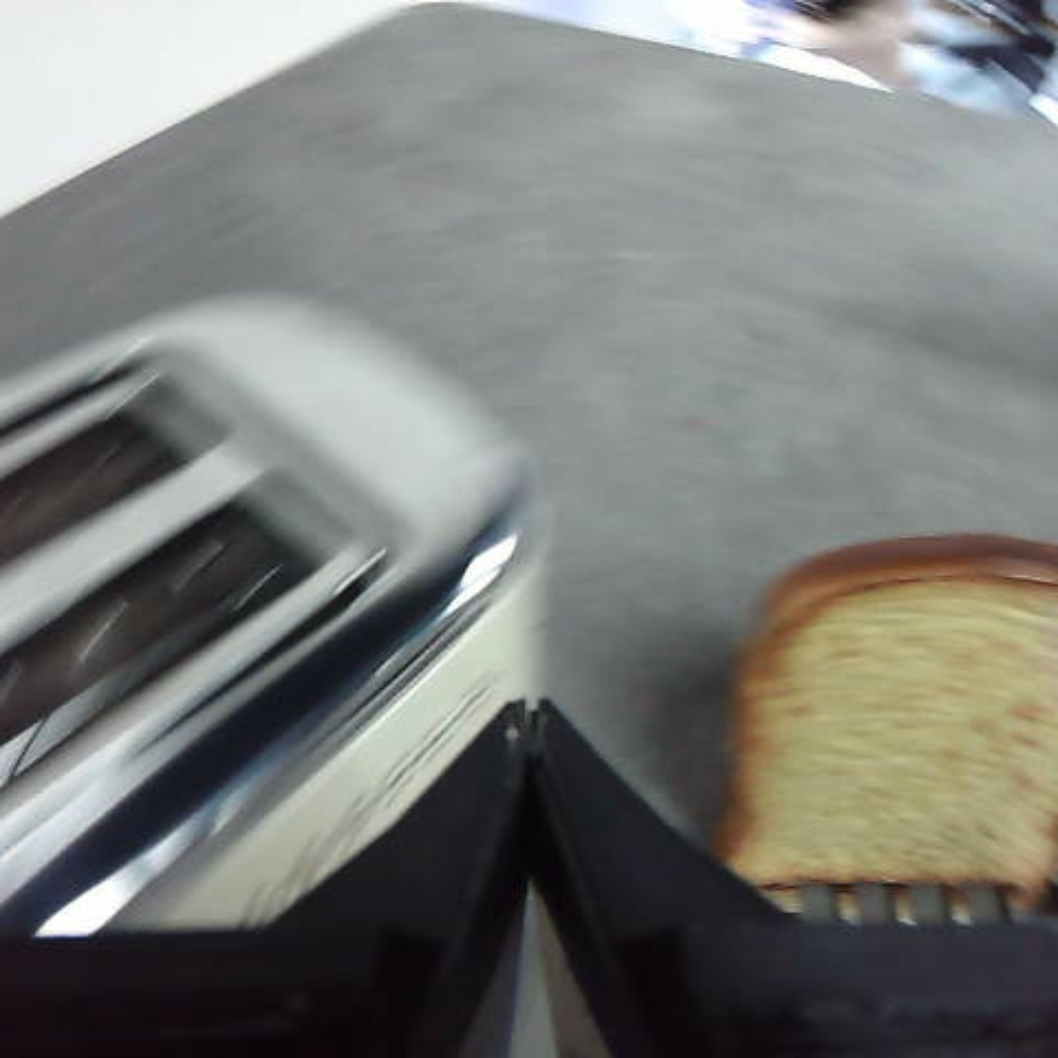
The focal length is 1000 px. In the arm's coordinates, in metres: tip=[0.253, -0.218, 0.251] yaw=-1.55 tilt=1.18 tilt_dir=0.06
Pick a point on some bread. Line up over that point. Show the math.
Bread: pixel (929, 717)
Where the gripper would land: below the picture
Offset right in the picture ≈ 0.106 m
Offset up in the picture ≈ 0.104 m
Picture right, in the arm's axes = (cos(yaw), sin(yaw)) = (cos(-1.55), sin(-1.55)) = (0.021, -1.000)
Picture up, in the arm's axes = (-sin(yaw), cos(yaw)) = (1.000, 0.021)
Move = offset right × picture right + offset up × picture up = 0.106 × (0.021, -1.000) + 0.104 × (1.000, 0.021) = (0.106, -0.104) m
New position = tip + move = (0.253, -0.218) + (0.106, -0.104) = (0.359, -0.322) m
Distance to move = √(0.106² + (-0.104)²) = 0.148 m
Lined up before the move (within 0.02 m)? 0.148 ≥ 0.02, so no
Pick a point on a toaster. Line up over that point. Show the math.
Toaster: pixel (137, 598)
Where the gripper would land: below the picture
Offset right in the picture ≈ -0.090 m
Offset up in the picture ≈ 0.073 m
Picture right, in the arm's axes = (cos(yaw), sin(yaw)) = (cos(-1.55), sin(-1.55)) = (0.021, -1.000)
Picture up, in the arm's axes = (-sin(yaw), cos(yaw)) = (1.000, 0.021)
Move = offset right × picture right + offset up × picture up = -0.090 × (0.021, -1.000) + 0.073 × (1.000, 0.021) = (0.071, 0.092) m
New position = tip + move = (0.253, -0.218) + (0.071, 0.092) = (0.324, -0.126) m
Distance to move = √(0.071² + 0.092²) = 0.116 m
Lined up before the move (within 0.02 m)? 0.116 ≥ 0.02, so no
